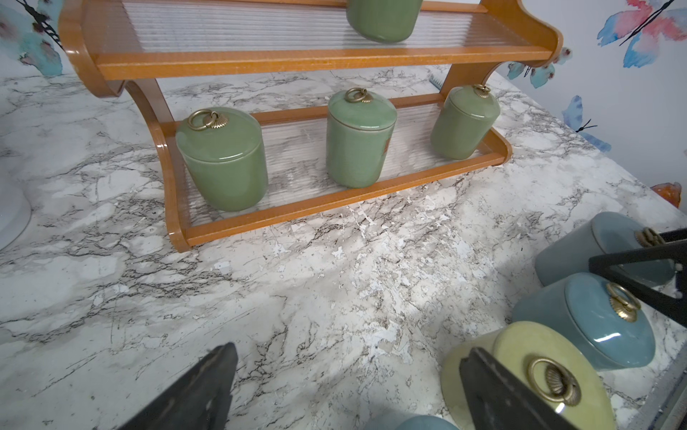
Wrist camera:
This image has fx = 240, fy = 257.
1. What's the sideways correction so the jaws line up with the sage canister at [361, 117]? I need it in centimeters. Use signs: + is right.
+1.5
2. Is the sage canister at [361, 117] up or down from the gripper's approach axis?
up
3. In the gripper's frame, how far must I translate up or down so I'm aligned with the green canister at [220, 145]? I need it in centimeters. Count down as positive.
-4.5
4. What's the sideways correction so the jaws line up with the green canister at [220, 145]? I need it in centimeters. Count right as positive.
-11.4
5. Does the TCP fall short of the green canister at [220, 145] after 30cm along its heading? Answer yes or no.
no
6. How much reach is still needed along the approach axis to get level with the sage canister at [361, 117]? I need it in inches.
8.4
